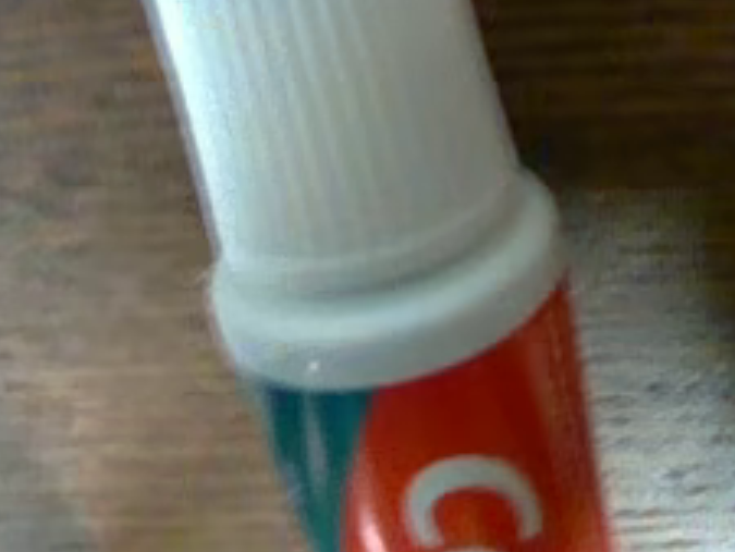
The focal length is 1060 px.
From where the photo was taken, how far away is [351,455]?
62 millimetres

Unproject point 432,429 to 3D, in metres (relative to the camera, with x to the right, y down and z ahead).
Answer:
(0.004, 0.009, 0.061)

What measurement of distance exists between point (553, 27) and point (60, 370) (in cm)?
4.9

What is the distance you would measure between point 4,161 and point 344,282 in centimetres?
3.6

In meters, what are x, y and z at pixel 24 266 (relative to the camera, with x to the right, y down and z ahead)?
(-0.026, -0.001, 0.086)

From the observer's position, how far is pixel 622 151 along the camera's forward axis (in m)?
0.074

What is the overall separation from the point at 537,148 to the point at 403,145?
0.84 inches

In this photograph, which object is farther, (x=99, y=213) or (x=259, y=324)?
(x=99, y=213)

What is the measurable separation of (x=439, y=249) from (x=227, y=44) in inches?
0.61

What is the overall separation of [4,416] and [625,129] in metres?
0.057

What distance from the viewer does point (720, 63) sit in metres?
0.070

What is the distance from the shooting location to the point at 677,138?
73 millimetres

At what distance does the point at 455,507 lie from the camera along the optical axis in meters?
0.064

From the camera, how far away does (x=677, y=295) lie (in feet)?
0.261

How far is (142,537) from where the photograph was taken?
9.9 cm

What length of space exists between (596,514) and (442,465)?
15 millimetres

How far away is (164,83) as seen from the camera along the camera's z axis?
0.077 meters

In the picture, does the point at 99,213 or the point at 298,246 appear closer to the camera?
the point at 298,246

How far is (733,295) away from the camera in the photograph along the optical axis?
0.079 metres

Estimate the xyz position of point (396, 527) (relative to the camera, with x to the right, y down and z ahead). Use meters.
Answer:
(0.002, 0.015, 0.064)
